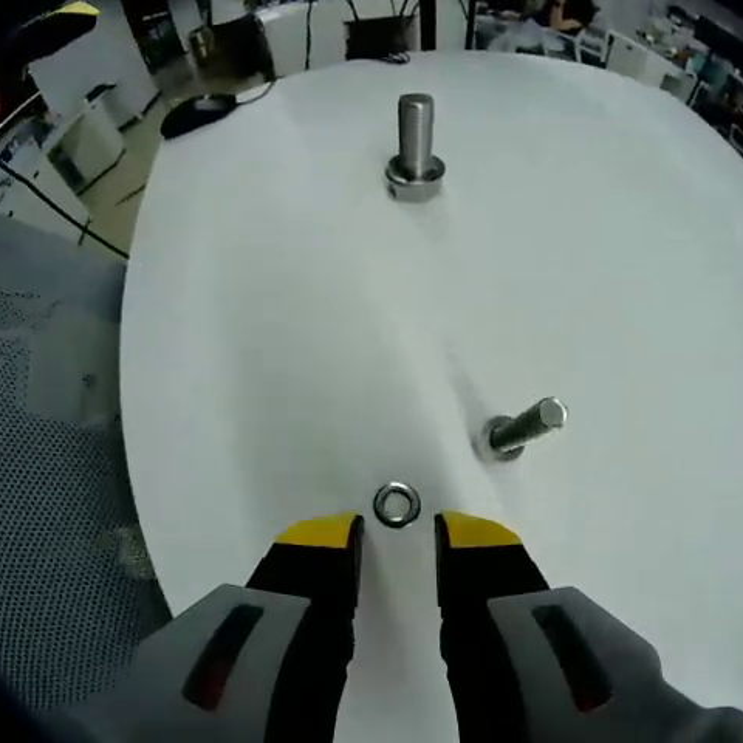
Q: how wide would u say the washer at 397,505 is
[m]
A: Roughly 0.019 m.
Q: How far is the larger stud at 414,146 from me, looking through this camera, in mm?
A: Roughly 152 mm.
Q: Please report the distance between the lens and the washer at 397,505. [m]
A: Close to 0.127 m.
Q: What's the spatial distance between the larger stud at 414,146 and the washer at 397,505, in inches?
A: Best guess: 7.2 in.
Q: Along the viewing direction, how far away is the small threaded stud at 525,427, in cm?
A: 8.9 cm, roughly.
